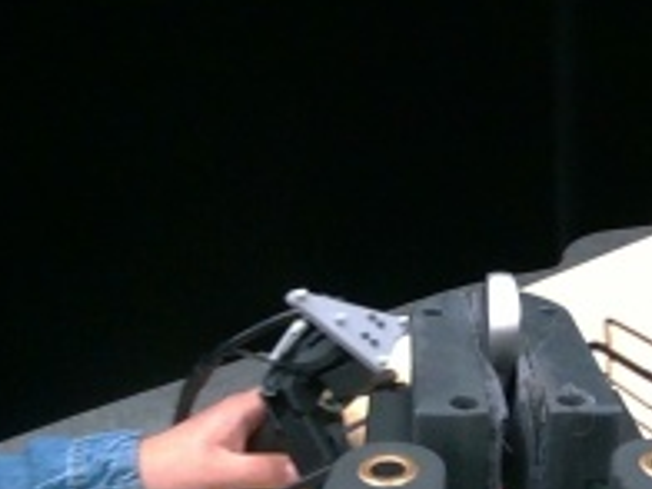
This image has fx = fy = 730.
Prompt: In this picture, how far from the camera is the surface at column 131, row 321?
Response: The surface at column 131, row 321 sits about 1.473 m away.

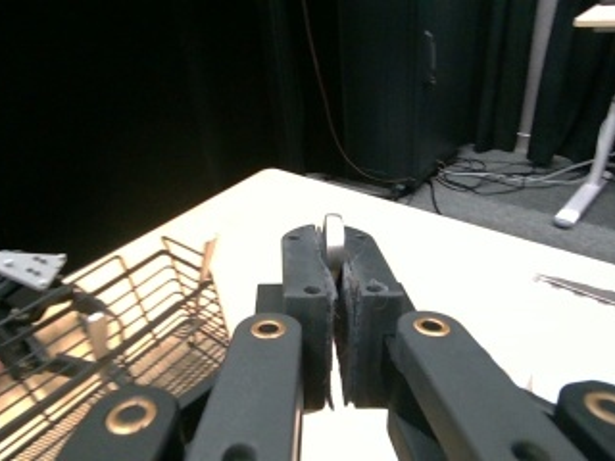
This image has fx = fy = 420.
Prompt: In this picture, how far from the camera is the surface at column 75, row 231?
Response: The surface at column 75, row 231 sits about 1.306 m away.

